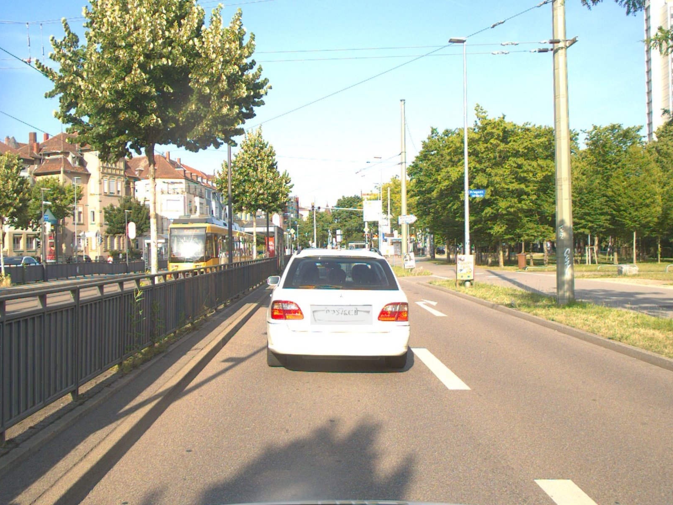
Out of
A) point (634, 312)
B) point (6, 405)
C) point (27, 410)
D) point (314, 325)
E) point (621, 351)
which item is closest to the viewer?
point (6, 405)

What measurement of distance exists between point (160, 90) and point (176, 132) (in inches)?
47.4

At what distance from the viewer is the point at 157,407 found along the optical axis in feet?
20.1

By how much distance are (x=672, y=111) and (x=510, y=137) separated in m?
34.0

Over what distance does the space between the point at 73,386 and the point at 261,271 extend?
68.2ft

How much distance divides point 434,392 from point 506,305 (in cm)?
1009

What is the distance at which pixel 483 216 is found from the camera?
43726mm

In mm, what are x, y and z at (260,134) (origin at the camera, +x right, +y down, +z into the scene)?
(-3276, -4879, 29349)

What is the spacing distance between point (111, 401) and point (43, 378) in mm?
1124

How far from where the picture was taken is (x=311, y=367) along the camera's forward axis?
8.65 metres

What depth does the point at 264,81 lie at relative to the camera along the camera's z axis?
37.5ft

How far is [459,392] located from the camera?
23.9 feet

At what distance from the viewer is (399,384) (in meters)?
7.56

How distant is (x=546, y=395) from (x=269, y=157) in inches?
920

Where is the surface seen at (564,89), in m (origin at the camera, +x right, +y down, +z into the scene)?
(5.56, -3.81, 16.75)

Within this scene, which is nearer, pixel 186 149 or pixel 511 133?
pixel 186 149

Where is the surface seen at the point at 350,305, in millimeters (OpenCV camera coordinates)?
(163, 592, 7924)

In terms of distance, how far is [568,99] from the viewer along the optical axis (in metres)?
16.8

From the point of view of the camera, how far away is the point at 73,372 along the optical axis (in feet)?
18.9

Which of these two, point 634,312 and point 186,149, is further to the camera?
point 634,312

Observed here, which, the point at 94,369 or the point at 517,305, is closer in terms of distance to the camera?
the point at 94,369

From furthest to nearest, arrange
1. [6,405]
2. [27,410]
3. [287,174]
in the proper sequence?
1. [287,174]
2. [27,410]
3. [6,405]

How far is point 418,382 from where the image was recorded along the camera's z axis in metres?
7.88
